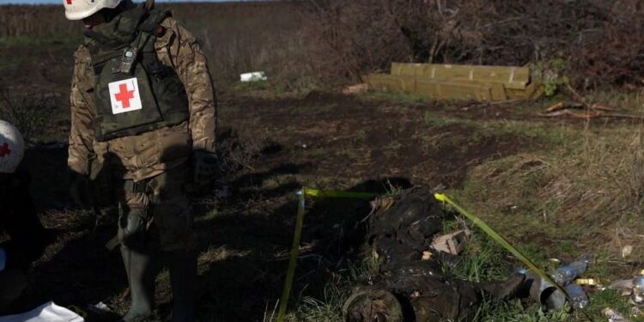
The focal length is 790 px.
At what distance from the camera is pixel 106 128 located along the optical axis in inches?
154

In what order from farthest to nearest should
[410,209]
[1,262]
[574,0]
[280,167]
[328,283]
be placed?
[574,0] > [280,167] > [410,209] > [328,283] > [1,262]

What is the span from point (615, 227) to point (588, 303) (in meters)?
1.21

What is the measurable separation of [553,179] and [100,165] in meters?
4.05

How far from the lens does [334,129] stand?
34.7 feet

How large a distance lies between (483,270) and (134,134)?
7.30 ft

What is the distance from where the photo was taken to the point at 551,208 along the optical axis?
6242mm

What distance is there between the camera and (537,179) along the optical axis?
22.3 ft

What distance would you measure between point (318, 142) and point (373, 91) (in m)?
4.07

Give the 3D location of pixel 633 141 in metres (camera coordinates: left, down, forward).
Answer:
(-2.62, -0.17, 6.68)

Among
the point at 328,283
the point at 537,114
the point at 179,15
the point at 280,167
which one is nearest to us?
the point at 328,283

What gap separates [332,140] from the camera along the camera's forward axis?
9891mm

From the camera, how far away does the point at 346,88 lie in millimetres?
14289

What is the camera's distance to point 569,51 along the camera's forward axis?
38.0ft

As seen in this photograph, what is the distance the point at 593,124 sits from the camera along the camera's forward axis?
9.37 metres

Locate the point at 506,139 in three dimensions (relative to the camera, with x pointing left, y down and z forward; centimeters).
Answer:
(-197, -23, 849)

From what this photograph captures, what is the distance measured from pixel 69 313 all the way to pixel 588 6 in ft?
33.0

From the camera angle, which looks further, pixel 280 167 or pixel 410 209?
pixel 280 167

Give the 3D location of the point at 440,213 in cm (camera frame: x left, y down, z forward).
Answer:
(-84, 37, 564)

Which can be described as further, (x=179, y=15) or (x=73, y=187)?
(x=179, y=15)

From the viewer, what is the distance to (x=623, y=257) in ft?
16.9

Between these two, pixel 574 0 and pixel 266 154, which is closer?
pixel 266 154

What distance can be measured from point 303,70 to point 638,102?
280 inches
